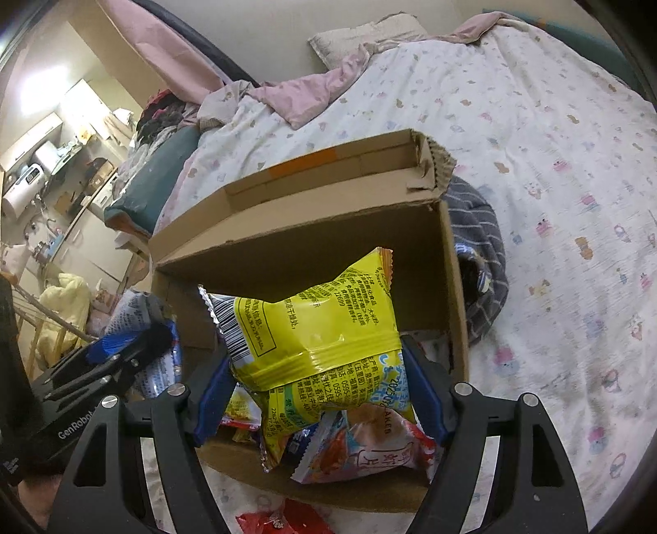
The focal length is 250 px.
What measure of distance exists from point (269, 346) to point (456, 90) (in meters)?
0.581

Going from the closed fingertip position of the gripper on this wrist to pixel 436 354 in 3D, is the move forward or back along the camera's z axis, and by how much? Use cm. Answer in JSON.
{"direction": "forward", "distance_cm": 2.5}

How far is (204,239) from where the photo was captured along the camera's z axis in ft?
0.822

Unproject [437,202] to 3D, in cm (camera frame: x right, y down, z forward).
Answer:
(6.9, -4.1, 13.2)

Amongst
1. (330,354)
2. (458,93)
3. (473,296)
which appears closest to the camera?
(330,354)

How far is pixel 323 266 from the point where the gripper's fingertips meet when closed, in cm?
11.0

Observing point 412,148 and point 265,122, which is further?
point 265,122

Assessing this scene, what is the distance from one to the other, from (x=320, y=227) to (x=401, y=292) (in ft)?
0.345

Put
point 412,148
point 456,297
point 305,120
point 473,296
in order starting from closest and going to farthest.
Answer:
point 456,297 < point 473,296 < point 412,148 < point 305,120

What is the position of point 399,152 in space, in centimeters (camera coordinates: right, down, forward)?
(9.9, -14.7, 27.2)

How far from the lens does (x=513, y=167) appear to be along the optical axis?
23.9 centimetres

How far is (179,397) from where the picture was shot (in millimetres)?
67

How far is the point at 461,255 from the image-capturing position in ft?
0.589

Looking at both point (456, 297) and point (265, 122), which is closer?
point (456, 297)

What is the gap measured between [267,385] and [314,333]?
0.027 m

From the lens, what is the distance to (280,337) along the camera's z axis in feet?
0.286

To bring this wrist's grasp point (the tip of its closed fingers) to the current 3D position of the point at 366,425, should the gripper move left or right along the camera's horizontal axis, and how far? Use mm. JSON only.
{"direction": "right", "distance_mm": 27}

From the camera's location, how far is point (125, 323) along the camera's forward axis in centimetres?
12.8

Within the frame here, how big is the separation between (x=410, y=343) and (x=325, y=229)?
97 millimetres

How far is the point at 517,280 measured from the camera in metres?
0.187

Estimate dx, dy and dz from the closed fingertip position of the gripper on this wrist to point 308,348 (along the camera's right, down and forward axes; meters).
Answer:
(-0.005, -0.011, -0.043)

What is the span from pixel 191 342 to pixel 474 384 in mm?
302

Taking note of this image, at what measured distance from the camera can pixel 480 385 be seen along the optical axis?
6.67 inches

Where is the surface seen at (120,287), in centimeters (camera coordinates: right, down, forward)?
(-196.1, 14.0, 195.8)

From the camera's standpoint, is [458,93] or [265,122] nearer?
[458,93]

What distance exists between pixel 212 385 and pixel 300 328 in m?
0.038

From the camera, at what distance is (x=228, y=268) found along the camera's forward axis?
23.7 cm
